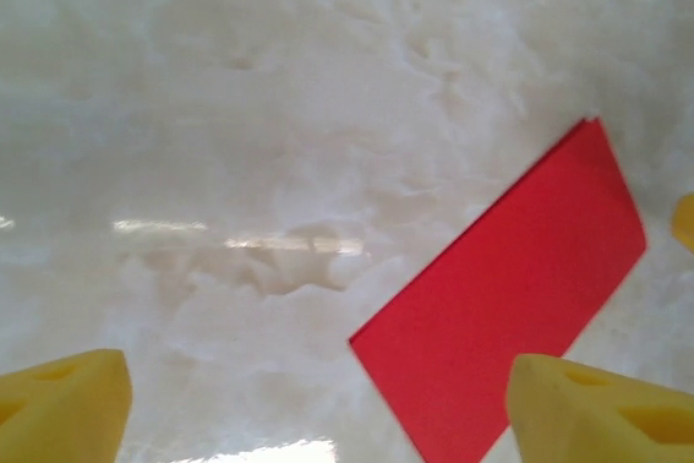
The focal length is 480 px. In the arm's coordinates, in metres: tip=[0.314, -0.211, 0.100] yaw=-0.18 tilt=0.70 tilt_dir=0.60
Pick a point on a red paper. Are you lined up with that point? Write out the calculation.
Red paper: pixel (533, 270)
Spot straight below the gripper: (193, 301)
Gap right in the image ≈ 0.175 m
Gap up in the image ≈ 0.001 m
Image right, in the arm's axes = (cos(yaw), sin(yaw)) = (cos(-0.18), sin(-0.18)) = (0.984, -0.179)
Image up, in the arm's axes = (-sin(yaw), cos(yaw)) = (0.179, 0.984)
Move = gap right × image right + gap up × image up = 0.175 × (0.984, -0.179) + 0.001 × (0.179, 0.984) = (0.172, -0.030) m
Goal = tip + move = (0.314, -0.211) + (0.172, -0.030) = (0.486, -0.241) m
Length of the move = √(0.172² + (-0.030)²) = 0.175 m
Lined up (within 0.02 m)? 0.175 ≥ 0.02, so no
